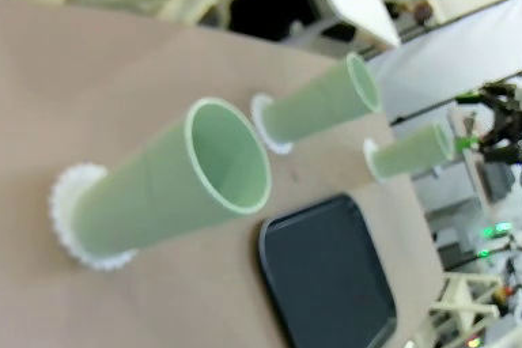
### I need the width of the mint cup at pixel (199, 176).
7.1 centimetres

